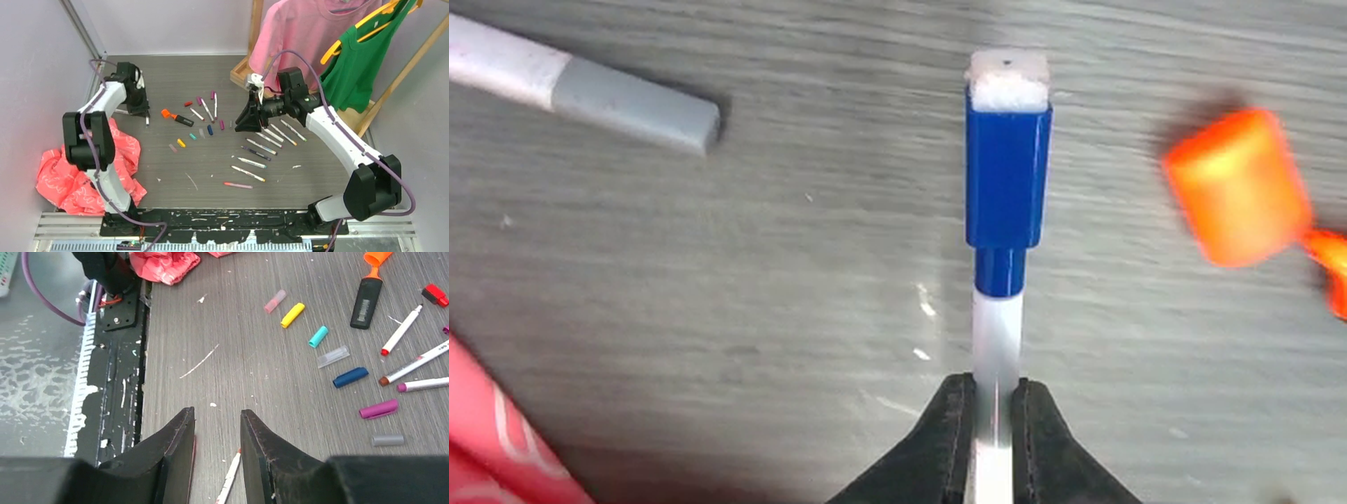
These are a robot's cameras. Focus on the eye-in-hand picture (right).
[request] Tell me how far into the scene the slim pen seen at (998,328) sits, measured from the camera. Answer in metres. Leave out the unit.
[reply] 0.125
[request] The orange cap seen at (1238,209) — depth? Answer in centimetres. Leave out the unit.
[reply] 16.6
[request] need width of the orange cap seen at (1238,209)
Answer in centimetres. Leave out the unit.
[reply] 2.9
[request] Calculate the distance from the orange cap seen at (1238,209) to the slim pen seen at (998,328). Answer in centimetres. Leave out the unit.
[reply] 7.6
